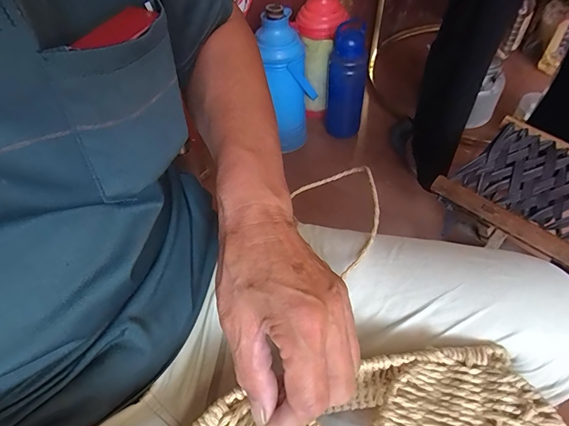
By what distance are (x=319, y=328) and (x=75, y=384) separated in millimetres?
168

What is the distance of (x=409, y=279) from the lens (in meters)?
0.319

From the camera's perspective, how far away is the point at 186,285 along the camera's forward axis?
0.317m

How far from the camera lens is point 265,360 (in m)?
0.244

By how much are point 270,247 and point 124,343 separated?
0.415ft

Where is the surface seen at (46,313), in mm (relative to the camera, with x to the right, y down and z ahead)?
(-141, 60, 223)

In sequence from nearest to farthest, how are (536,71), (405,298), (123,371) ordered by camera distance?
(123,371) → (405,298) → (536,71)

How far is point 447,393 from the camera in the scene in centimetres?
26.1

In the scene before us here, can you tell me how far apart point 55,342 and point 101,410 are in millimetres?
63

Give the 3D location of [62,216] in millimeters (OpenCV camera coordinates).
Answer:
(-140, 2, 236)

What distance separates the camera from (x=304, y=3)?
100.4 centimetres

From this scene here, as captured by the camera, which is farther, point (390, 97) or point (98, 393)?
point (390, 97)

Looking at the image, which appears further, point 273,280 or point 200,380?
point 200,380

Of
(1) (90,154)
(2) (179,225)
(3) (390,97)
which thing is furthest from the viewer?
(3) (390,97)

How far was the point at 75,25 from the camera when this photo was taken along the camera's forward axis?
0.660 feet

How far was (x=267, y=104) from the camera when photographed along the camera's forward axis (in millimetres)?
347

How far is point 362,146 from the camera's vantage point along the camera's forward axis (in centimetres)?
120.2

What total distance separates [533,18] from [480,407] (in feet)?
4.603

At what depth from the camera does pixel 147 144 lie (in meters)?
0.239

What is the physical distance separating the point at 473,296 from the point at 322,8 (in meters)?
0.909

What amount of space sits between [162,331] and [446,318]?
22.1 centimetres

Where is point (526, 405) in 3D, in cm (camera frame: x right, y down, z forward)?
(16.0, 12.7, 24.9)

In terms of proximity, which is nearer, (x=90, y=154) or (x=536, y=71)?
(x=90, y=154)
